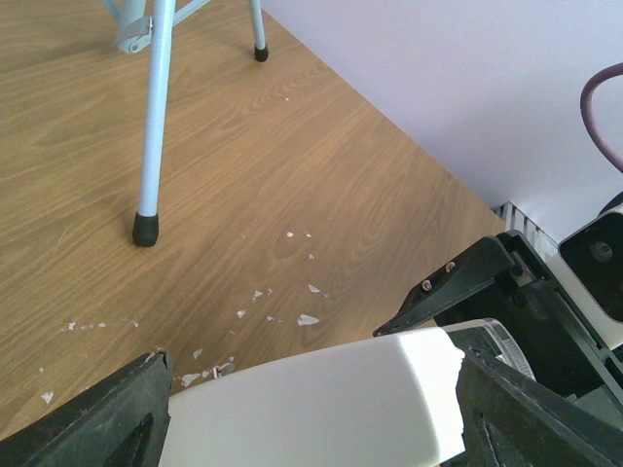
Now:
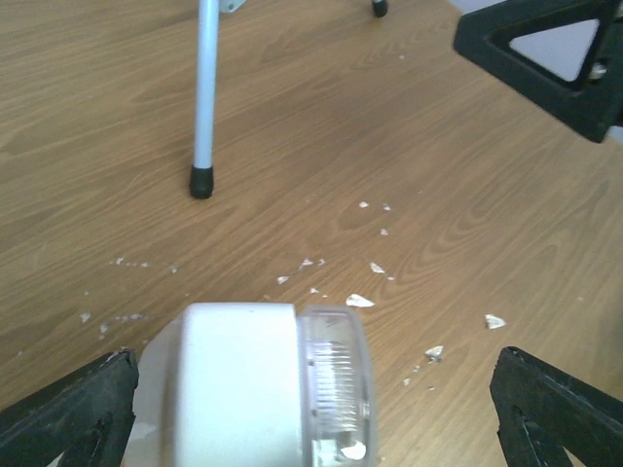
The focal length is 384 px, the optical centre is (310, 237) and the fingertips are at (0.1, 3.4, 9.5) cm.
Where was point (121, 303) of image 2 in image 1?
[86, 371]
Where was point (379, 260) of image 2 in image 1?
[313, 281]
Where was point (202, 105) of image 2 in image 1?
[153, 154]
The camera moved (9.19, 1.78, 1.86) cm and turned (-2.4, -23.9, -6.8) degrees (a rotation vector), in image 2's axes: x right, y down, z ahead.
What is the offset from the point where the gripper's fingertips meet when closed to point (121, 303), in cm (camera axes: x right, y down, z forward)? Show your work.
Match in image 1: (86, 371)
Lens distortion: small
Corrected for the turn = (86, 371) rotated by (2.4, 23.9, 6.8) degrees = (258, 322)
Disparity in x = 258 − 121 = 137 px
Pixels from centre = 258 − 310 = -52 px
Depth = (focal length × move right − pixels from centre × move ahead) ÷ disparity = (384 × 9.19 − (-52) × 1.86) ÷ 137 = (3528.96 − (-96.72)) ÷ 137 = 3625.68 ÷ 137 = 26.5 cm
Right of the camera ≈ -13.2 cm
Down from the camera ≈ 4.6 cm
From the fingertips = (right, down, depth) − fingertips = (-13.2, 4.6, 26.5) − (0.1, 3.4, 9.5) = (-13.3, 1.2, 17.0) cm
Would the fingertips close on that exact spot? no
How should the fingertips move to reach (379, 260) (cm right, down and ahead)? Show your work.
Match in image 1: (313, 281)
Lens distortion: small
Corrected for the turn = (313, 281) rotated by (2.4, 23.9, 6.8) degrees = (478, 278)
Disparity in x = 478 − 379 = 99 px
Pixels from centre = 478 − 310 = 168 px
Depth = (focal length × move right − pixels from centre × move ahead) ÷ disparity = (384 × 9.19 − 168 × 1.86) ÷ 99 = (3528.96 − 312.48) ÷ 99 = 3216.48 ÷ 99 = 32.5 cm
Right of the camera = (x − centre x) × depth ÷ focal length = (379 − 310) × 32.5 ÷ 384 = 5.8 cm
Down from the camera = (y − centre y) × depth ÷ focal length = (260 − 237) × 32.5 ÷ 384 = 1.9 cm
From the fingertips = (right, down, depth) − fingertips = (5.8, 1.9, 32.5) − (0.1, 3.4, 9.5) = (5.7, -1.5, 23.0) cm
Would the fingertips close on that exact spot? no
